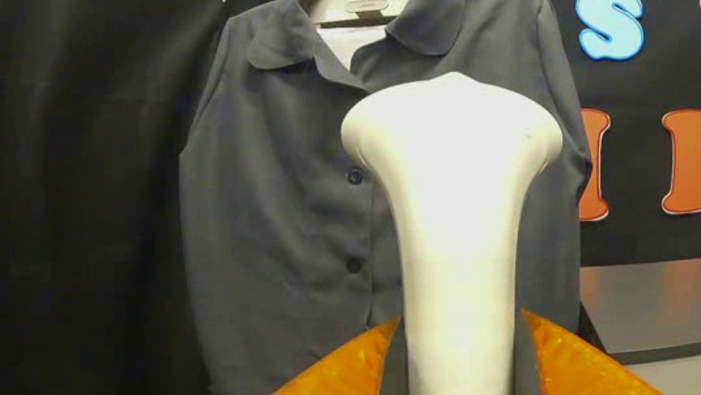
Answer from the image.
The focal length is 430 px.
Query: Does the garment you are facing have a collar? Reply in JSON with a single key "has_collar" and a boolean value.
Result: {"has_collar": true}
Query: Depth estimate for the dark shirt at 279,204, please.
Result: Roughly 43.6 cm.
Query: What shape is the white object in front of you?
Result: It has a long column that flares out into a wide, rounded head at the top.
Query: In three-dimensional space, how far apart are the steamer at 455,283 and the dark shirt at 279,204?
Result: Looks like 33.2 cm.
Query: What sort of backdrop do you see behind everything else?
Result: There is a black backdrop with colorful cut-out shapes on its right side.
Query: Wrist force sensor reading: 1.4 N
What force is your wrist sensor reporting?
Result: 1.4 N
